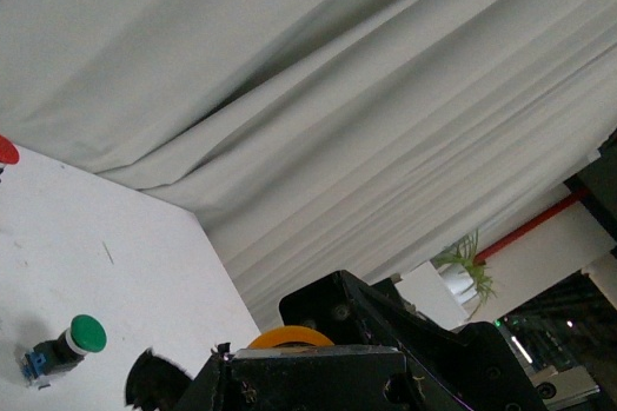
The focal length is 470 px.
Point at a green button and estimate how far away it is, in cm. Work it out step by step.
Location: (88, 332)
Edges: (73, 318), (103, 348)
Apparent size = sqrt((103 - 73)^2 + (348 - 318)^2) = 42 px
Real size: about 3.7 cm
Distance = focal length * real size / apparent size = 470 * 3.7 / 42 = 41.4 cm
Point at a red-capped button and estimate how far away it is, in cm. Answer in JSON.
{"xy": [1, 150], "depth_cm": 46.2}
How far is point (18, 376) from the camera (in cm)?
41.4
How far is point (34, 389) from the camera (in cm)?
42.1
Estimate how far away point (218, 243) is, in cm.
108.6
